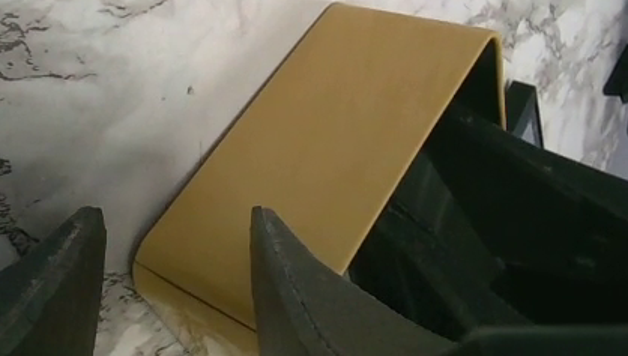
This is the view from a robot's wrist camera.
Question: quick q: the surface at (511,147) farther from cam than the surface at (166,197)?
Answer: yes

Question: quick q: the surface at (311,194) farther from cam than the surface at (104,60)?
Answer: yes

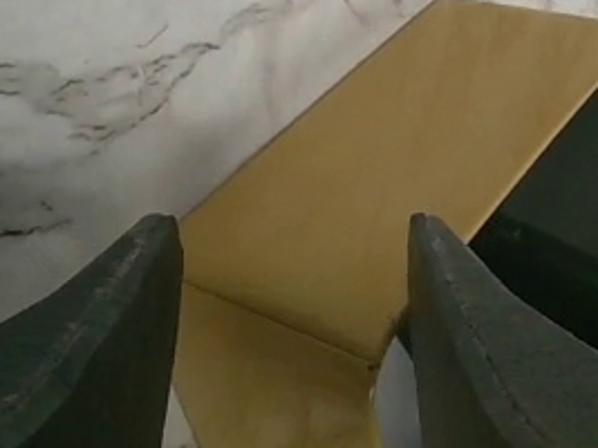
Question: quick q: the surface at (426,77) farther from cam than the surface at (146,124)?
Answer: yes

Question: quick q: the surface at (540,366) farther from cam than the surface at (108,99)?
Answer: no

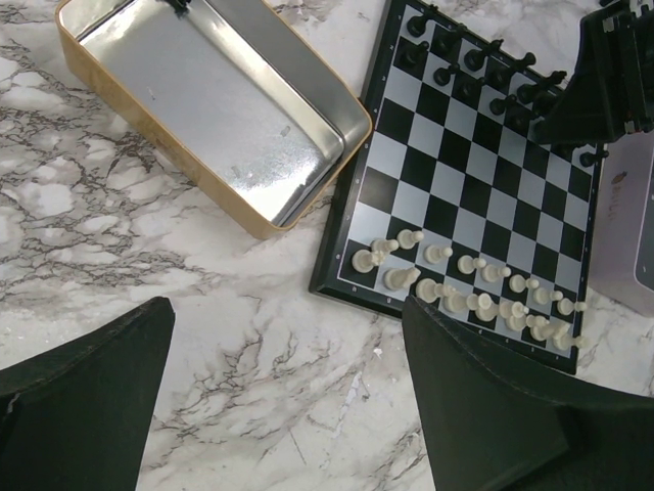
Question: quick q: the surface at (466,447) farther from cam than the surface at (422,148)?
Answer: no

